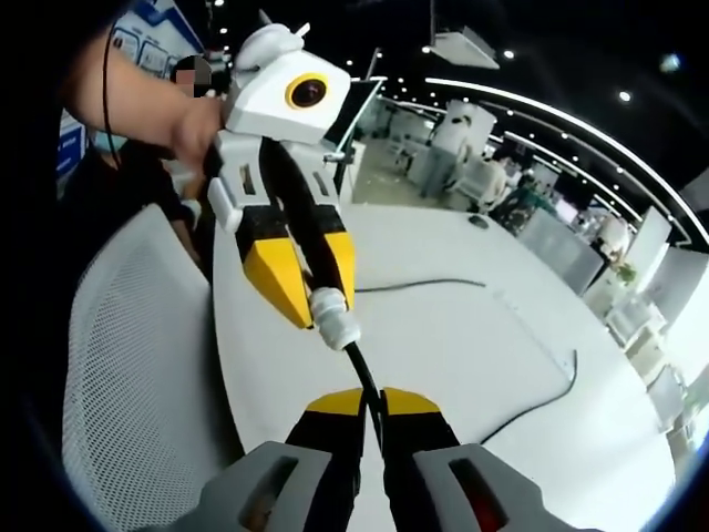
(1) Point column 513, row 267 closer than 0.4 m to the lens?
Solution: no
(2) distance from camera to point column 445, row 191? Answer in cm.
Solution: 340.8 cm
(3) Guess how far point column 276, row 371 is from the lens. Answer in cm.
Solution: 25.3 cm
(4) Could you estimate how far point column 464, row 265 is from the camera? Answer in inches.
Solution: 23.1 in
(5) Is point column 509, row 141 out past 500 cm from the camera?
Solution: no
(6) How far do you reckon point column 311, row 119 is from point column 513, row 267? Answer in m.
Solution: 0.790 m
